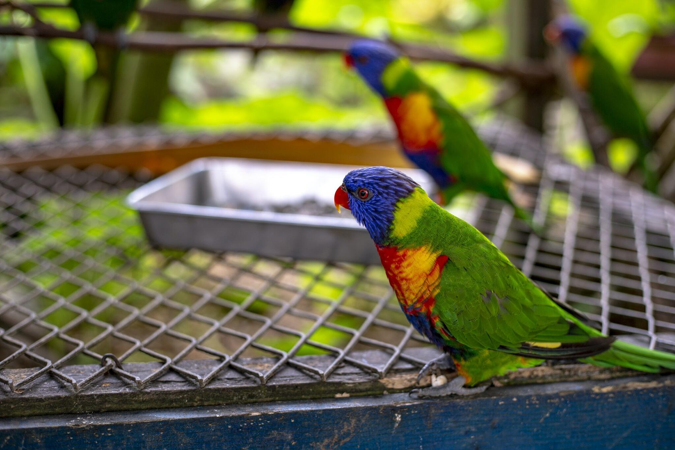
What's the z-distance of the rainbow lorikeet seen at 430,126 from the camera? Roughly is fine. Answer: 26 inches
